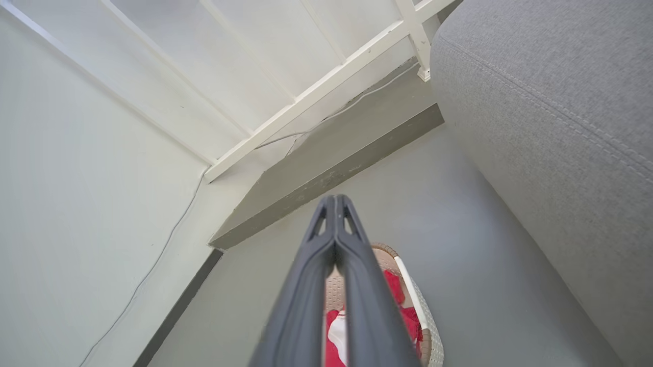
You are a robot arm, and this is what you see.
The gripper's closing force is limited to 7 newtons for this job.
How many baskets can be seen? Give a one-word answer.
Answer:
One
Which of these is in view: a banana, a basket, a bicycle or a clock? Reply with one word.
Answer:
Basket
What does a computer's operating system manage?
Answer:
Its hardware and software
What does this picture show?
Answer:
A gripper points down at a grey floor where a woven basket holds red and white cloth-like items, with a grey fabric-covered piece of furniture on the right and a white wall on the left.
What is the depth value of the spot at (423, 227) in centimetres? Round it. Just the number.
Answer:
56
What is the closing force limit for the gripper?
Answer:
The closing force limit is 7 newtons.
